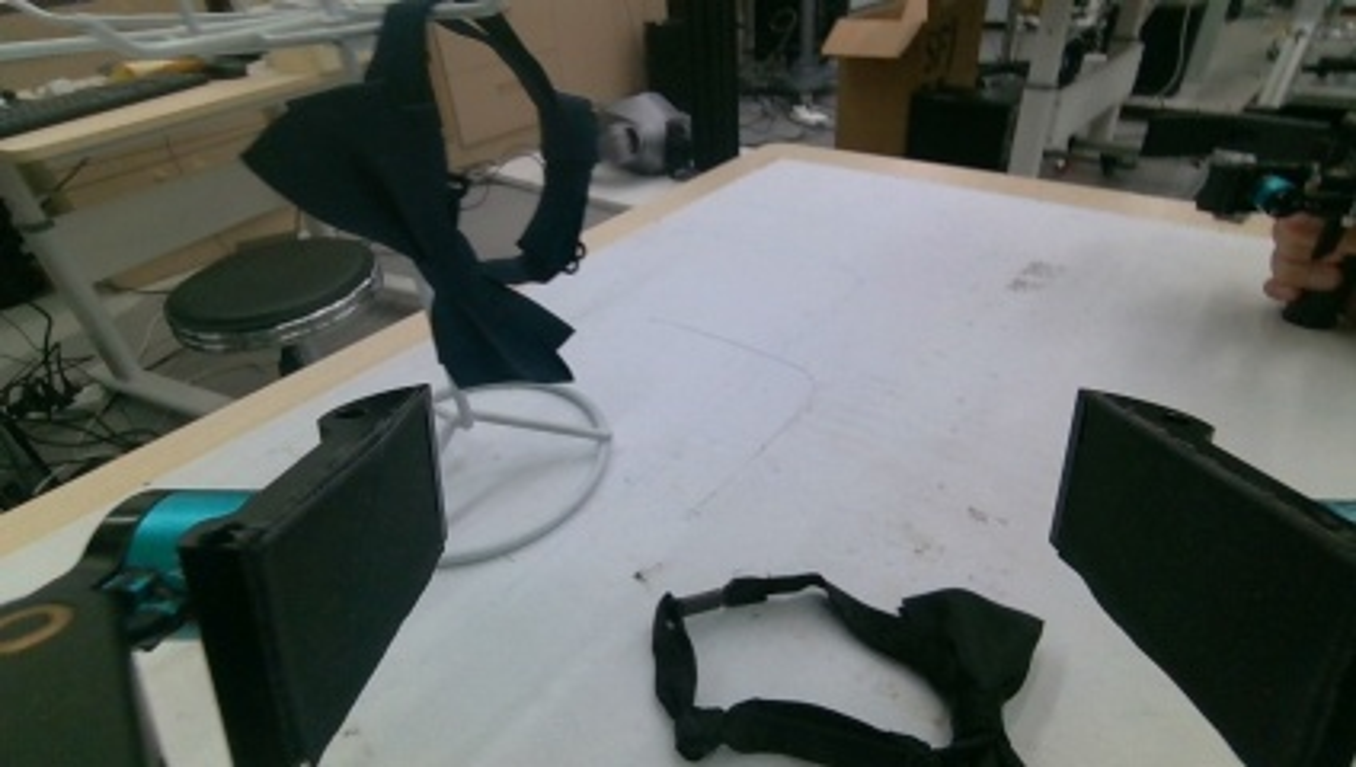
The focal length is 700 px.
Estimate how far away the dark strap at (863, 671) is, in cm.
22.8
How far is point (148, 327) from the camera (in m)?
1.888
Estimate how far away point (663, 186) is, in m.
2.432
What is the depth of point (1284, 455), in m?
0.312
